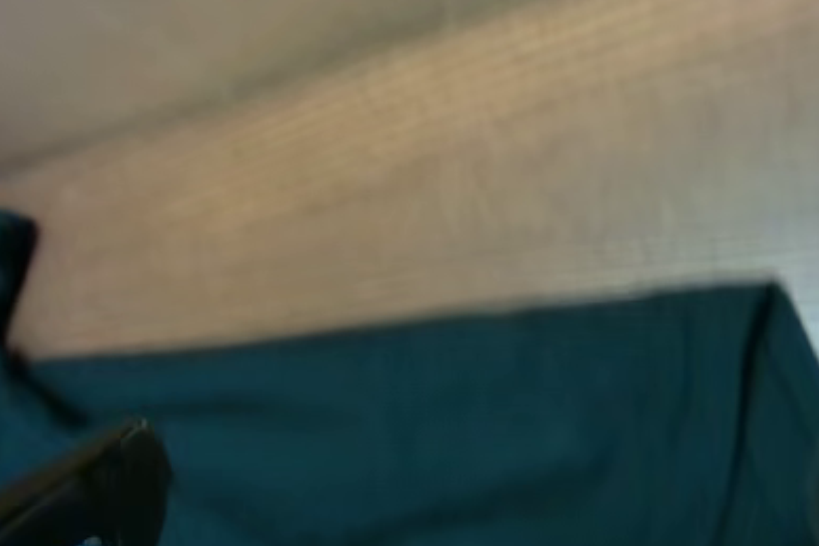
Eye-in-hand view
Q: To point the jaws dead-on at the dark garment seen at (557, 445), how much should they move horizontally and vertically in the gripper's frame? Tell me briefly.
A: Shift 2.3 centimeters right and 9.4 centimeters down.
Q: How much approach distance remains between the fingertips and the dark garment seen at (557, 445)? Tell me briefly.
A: That'd be 10.1 centimeters.
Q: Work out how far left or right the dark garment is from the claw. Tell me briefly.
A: It's 2.3 centimeters right.
